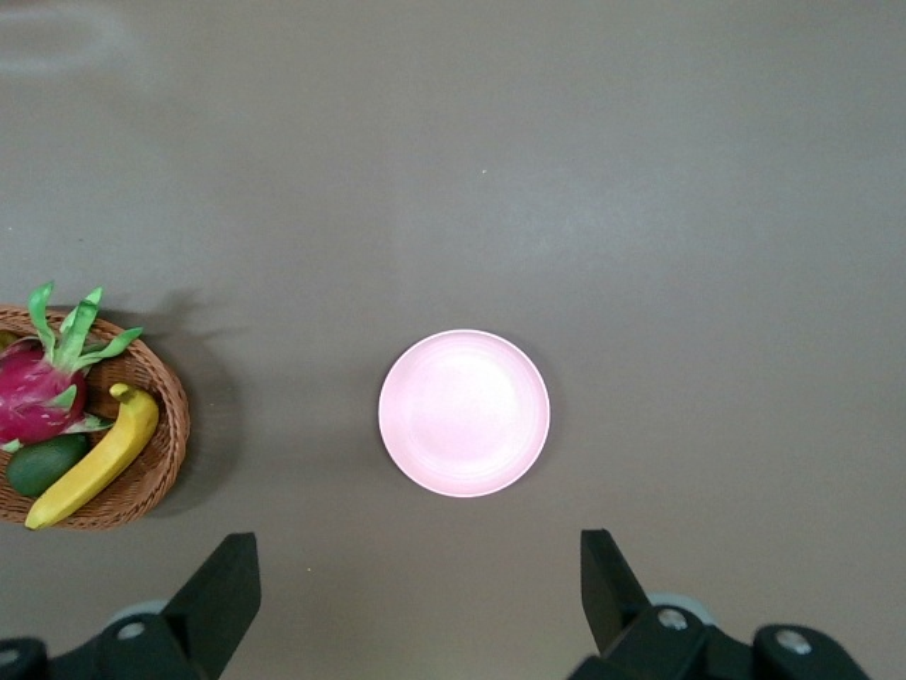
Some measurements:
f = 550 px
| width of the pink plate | 8 in |
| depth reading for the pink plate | 25 in |
